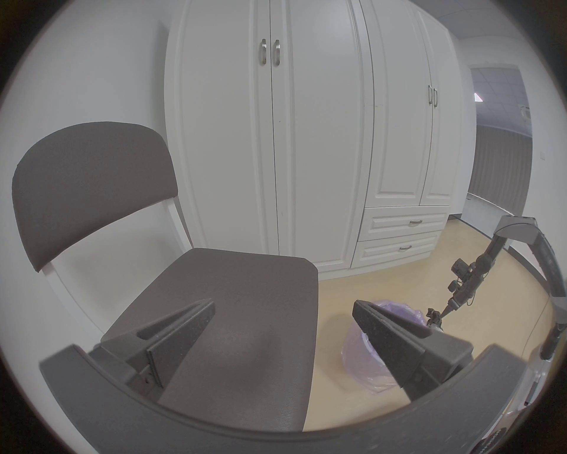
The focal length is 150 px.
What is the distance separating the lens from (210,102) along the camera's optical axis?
400mm

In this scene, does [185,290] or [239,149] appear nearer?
[185,290]

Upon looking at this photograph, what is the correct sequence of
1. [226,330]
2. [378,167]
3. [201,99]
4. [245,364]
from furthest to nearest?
[378,167] > [201,99] > [226,330] > [245,364]

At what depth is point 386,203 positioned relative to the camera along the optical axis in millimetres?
651

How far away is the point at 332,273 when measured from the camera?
2.753 feet

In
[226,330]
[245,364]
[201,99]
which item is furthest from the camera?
[201,99]

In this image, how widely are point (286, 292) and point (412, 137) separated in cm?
83.7

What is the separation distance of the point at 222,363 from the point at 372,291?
852 millimetres

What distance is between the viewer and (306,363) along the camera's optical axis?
161 millimetres

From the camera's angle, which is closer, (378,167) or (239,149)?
(239,149)

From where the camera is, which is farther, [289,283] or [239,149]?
[239,149]

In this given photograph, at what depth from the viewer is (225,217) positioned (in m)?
0.605

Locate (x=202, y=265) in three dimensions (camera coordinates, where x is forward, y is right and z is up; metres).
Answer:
(0.341, -0.197, -0.092)

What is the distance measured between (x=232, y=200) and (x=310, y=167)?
1.068 feet

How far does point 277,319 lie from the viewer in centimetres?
22.2

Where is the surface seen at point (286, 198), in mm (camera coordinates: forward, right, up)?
(597, 15, 116)

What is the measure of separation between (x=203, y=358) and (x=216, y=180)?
1.763 ft

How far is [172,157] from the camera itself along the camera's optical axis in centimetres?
46.5

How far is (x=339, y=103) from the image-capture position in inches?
17.47

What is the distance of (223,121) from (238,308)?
1.820 feet

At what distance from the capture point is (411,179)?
0.609 m

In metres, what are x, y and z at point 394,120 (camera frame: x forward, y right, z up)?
(0.474, 0.473, 0.458)

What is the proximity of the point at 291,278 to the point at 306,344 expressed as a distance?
0.441 feet
